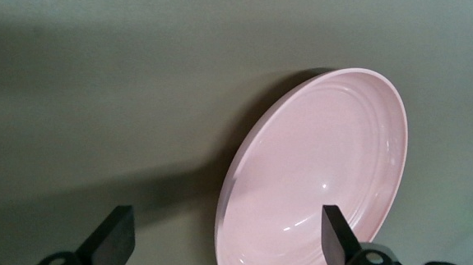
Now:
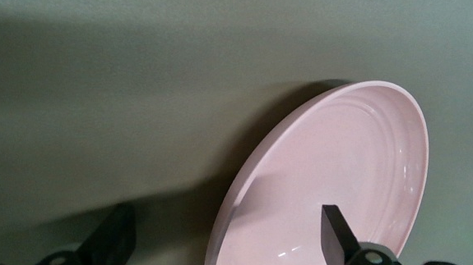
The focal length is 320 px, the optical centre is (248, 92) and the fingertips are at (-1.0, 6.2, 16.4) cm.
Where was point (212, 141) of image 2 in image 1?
[214, 126]
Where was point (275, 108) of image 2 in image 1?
[269, 94]
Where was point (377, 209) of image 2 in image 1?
[365, 180]
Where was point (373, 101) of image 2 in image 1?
[356, 85]
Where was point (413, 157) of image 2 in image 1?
[394, 134]
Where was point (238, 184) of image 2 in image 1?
[236, 162]
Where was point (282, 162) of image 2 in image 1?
[275, 141]
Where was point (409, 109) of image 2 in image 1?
[387, 92]
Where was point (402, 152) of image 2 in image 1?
[384, 129]
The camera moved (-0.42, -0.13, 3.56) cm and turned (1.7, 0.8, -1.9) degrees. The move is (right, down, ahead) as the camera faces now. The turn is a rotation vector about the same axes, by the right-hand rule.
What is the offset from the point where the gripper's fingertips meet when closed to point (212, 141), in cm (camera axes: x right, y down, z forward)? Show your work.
Match in image 1: (214, 126)
Lens distortion: small
With the camera's turn undone = (214, 126) rotated by (-1.7, -0.8, 1.9) degrees = (208, 134)
Parallax in y = 134 - 141 = -7 px, too small to triangulate
Depth: about 16.0 cm
Right of the camera = (x - centre x) * depth / focal length = (212 - 248) * 16.0 / 320 = -1.8 cm
Down from the camera = (y - centre y) * depth / focal length = (141 - 92) * 16.0 / 320 = 2.5 cm
From the fingertips = (right, down, depth) - fingertips = (-1.8, 2.5, 16.0) - (-1.0, 6.2, 16.4) = (-0.8, -3.7, -0.4) cm
Between the fingers? no
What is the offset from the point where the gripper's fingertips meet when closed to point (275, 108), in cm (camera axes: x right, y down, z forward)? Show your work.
Match in image 1: (269, 94)
Lens distortion: small
With the camera's turn undone = (269, 94) rotated by (-1.7, -0.8, 1.9) degrees = (264, 104)
Parallax in x = 264 - 275 = -11 px
Pixels from centre = 264 - 248 = 16 px
Depth = (focal length * move right - pixels from centre * move ahead) / parallax = (320 * (-0.42) - 16 * 3.56) / (-11) = (-134.4 - 56.96) / (-11) = -191.36 / (-11) = 17.4 cm
Right of the camera = (x - centre x) * depth / focal length = (275 - 248) * 17.4 / 320 = 1.5 cm
Down from the camera = (y - centre y) * depth / focal length = (108 - 92) * 17.4 / 320 = 0.9 cm
From the fingertips = (right, down, depth) - fingertips = (1.5, 0.9, 17.4) - (-1.0, 6.2, 16.4) = (2.5, -5.3, 1.0) cm
Between the fingers? no
